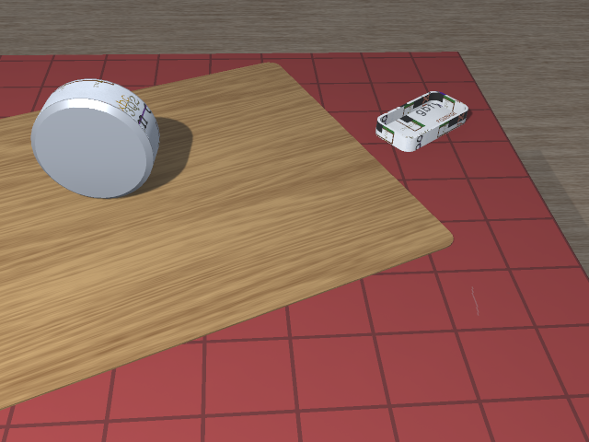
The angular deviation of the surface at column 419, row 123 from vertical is 90°.
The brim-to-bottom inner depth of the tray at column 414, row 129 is 1.1 cm.
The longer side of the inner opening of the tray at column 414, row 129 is 7.9 cm.
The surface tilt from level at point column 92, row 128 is 90°.
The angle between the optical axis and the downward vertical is 49°.
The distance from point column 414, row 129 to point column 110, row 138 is 26.3 cm.
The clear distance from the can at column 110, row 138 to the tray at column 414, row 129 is 18.8 cm.
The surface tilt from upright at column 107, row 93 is 71°.
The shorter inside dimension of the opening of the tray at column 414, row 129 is 3.8 cm.
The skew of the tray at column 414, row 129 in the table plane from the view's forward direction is 47°.
